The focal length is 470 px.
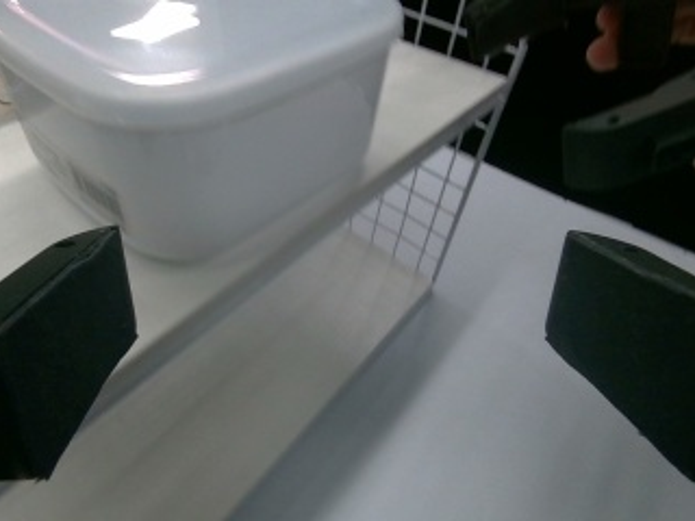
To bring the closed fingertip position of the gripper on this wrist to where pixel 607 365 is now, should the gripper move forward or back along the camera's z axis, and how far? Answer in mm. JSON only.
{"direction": "back", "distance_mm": 26}

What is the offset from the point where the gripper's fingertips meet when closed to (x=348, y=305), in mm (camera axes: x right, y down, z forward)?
(0, 35, 282)

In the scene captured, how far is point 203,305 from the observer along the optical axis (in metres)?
0.148

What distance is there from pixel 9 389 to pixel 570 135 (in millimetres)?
143

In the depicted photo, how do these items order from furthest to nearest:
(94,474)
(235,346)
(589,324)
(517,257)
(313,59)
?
(517,257) → (235,346) → (94,474) → (313,59) → (589,324)

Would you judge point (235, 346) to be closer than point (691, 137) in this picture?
No

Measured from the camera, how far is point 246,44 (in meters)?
0.141

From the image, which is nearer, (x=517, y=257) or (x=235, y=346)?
(x=235, y=346)

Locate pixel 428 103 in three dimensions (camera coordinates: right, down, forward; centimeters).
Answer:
(4.3, -8.5, 25.9)

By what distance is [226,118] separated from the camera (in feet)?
0.414

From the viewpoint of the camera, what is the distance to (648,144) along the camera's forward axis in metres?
0.135

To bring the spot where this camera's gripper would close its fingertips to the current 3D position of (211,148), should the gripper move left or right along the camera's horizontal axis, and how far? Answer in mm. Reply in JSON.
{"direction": "left", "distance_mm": 40}

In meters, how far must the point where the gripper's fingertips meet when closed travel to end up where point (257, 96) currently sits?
0.057

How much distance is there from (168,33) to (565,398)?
1.204 ft

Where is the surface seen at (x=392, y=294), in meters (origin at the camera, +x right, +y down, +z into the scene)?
(0.037, 0.029, 0.407)

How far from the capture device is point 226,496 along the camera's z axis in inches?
11.08

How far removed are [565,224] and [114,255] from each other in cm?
52.0

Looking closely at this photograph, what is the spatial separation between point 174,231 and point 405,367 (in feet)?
0.875

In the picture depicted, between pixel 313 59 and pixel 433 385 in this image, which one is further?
pixel 433 385

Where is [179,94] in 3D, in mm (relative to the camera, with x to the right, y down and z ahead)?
(-43, -42, 116)

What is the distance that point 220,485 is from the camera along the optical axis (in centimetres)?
28.5

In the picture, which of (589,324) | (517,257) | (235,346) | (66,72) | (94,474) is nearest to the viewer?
(589,324)

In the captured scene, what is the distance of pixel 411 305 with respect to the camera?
40.3cm

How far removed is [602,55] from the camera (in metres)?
0.210

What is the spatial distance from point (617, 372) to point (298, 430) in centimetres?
26.4

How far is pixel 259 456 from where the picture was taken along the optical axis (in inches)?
11.82

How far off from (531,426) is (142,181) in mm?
328
